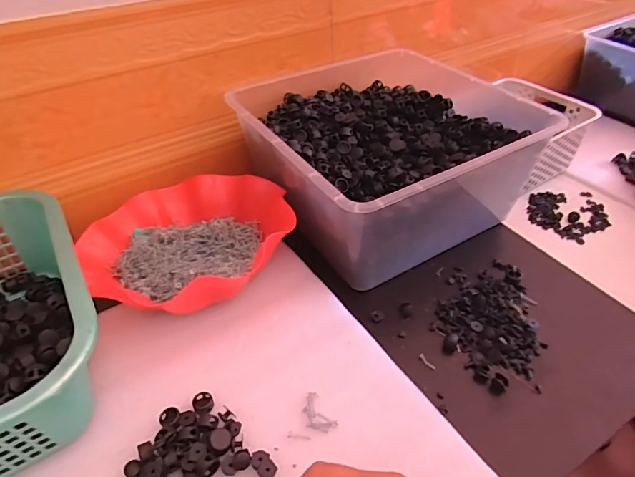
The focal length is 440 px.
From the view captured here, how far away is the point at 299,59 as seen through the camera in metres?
0.608

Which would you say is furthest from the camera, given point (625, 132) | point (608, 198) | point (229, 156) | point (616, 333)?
point (625, 132)

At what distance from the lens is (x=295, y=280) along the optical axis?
48.1cm

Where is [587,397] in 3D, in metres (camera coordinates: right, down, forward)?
(0.237, 0.139, 0.378)

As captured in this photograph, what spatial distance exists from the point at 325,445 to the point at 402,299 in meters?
0.183

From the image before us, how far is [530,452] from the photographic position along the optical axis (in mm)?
341

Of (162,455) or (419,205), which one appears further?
(419,205)

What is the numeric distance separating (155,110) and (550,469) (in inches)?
21.37

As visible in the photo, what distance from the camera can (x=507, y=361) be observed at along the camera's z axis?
41.2cm

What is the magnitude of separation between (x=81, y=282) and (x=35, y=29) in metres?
0.257

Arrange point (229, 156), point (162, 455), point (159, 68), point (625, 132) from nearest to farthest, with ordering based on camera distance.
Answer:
point (162, 455)
point (159, 68)
point (229, 156)
point (625, 132)

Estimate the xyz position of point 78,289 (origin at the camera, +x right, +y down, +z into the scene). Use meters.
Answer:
(-0.195, 0.042, 0.366)

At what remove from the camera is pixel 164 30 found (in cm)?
49.0

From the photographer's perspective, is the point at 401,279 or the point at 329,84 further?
the point at 329,84

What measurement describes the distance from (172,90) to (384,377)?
40.8cm

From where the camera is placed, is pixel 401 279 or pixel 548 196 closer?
pixel 401 279

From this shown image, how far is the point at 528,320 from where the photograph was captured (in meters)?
0.441

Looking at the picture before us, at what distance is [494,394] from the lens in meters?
0.394

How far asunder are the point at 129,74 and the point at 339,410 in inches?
16.44

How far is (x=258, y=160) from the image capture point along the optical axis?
62.0 centimetres

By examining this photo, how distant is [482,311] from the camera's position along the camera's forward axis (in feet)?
1.466

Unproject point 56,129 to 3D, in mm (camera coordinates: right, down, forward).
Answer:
(-282, -117, 488)

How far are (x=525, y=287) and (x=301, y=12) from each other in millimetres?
431
